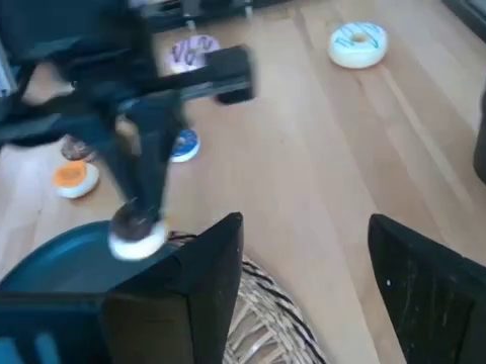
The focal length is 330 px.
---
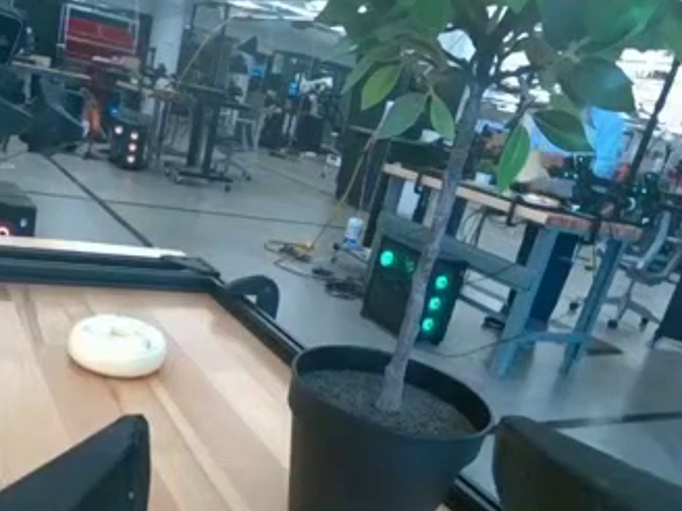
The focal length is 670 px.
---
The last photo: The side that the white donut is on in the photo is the left.
